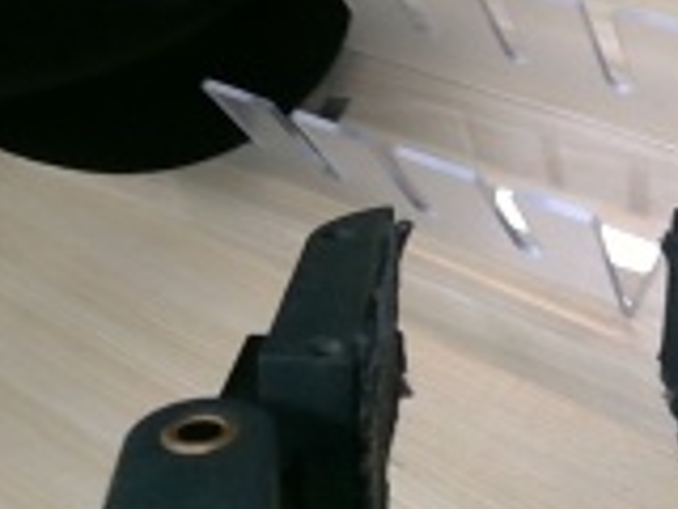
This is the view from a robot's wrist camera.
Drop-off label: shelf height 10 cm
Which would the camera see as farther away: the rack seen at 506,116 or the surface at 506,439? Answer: rack seen at 506,116
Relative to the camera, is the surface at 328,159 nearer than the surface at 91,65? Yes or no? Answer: no
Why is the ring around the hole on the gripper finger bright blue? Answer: The ring around the hole isn't blue; it is a brassy gold colour.
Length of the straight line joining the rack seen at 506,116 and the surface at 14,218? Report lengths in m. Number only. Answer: 0.217
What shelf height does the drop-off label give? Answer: The label gives a shelf height of 10 cm.
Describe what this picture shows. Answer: A dark gripper is held above a pale wood-grain surface, near a clear plastic rack with slanted slots and a rounded object in the corner.
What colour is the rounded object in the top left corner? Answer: It is black.
